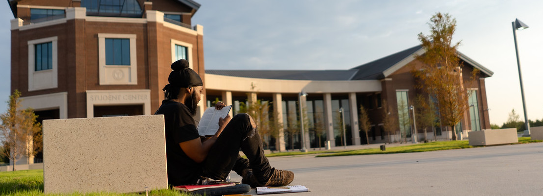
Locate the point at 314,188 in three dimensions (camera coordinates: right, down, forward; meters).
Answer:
(0.48, 1.00, 4.69)

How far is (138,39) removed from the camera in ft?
102

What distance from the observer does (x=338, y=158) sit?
16.4 meters

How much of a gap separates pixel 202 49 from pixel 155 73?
505 centimetres

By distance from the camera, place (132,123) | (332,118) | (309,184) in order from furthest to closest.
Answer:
(332,118)
(309,184)
(132,123)

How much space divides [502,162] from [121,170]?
6527 millimetres

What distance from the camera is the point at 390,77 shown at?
50972 mm

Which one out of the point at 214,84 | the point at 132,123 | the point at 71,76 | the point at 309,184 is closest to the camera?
the point at 132,123

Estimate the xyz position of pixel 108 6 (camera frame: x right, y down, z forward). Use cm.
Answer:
(-1304, -731, 3383)

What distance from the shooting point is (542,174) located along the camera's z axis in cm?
486

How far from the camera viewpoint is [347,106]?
53903 mm

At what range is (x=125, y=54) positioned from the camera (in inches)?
1214

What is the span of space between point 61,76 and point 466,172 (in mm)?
30216

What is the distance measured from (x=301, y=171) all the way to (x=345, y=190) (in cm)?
478

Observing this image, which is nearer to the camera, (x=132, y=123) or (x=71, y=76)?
(x=132, y=123)

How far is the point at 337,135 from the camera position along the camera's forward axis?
52610 millimetres

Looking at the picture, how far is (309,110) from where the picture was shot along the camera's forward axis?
52836 mm

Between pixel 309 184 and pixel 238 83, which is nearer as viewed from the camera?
pixel 309 184

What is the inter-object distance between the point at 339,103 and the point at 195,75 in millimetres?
50059

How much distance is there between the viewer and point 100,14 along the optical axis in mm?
33026

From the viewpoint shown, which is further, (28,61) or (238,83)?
(238,83)

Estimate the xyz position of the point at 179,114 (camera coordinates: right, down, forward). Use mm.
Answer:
(-890, 164, 4112)

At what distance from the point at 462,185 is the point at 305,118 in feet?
136
